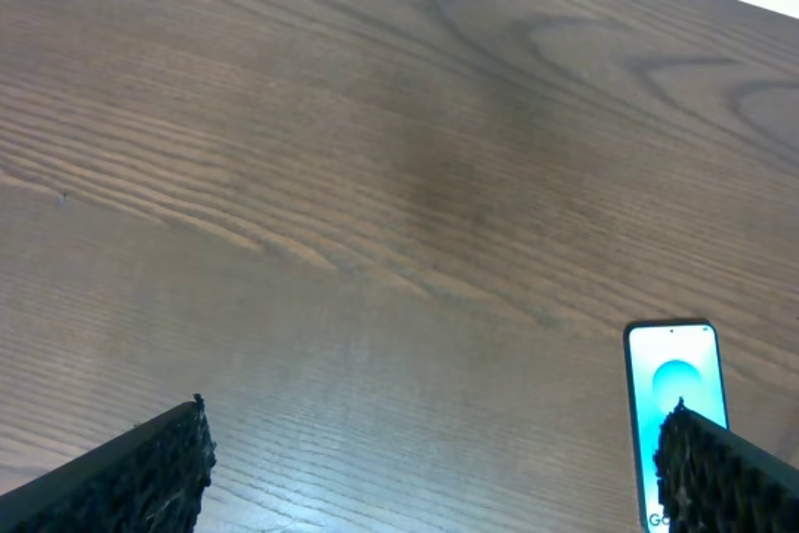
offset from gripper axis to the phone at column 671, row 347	183 mm to the right, then 152 mm down
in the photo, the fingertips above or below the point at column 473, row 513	above
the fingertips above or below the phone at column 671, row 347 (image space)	below
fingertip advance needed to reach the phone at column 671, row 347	243 mm
